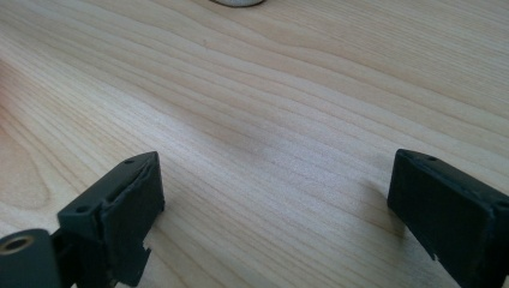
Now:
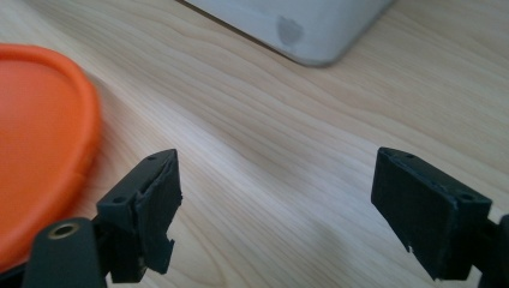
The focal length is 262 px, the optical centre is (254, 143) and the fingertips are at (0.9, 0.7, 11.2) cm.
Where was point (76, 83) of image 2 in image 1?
out of view
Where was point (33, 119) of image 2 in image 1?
out of view
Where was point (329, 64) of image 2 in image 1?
[259, 2]
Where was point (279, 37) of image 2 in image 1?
out of view
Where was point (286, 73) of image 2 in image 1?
[209, 16]
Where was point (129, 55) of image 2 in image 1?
[17, 10]
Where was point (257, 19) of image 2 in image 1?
out of view
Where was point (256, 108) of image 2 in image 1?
[173, 55]
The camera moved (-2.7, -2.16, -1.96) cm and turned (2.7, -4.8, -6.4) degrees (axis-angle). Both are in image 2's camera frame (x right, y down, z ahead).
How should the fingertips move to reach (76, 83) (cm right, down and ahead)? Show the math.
In image 1: out of view, so can't triangulate
Depth ~ 15.6 cm
Right of the camera = (x - centre x) * depth / focal length = (76 - 254) * 15.6 / 262 = -10.6 cm
Down from the camera = (y - centre y) * depth / focal length = (83 - 143) * 15.6 / 262 = -3.6 cm
Offset = (right, down, depth) - fingertips = (-10.6, -3.6, 15.6) - (0.9, 0.7, 11.2) = (-11.5, -4.3, 4.4) cm
Is that point where the fingertips would close? no
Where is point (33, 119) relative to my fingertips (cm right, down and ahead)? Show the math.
In image 1: out of view, so can't triangulate
Depth ~ 15.8 cm
Right of the camera ~ -13.5 cm
Down from the camera ~ -1.5 cm
Offset = (right, down, depth) - fingertips = (-13.5, -1.5, 15.8) - (0.9, 0.7, 11.2) = (-14.4, -2.2, 4.6) cm
Is that point where the fingertips would close? no
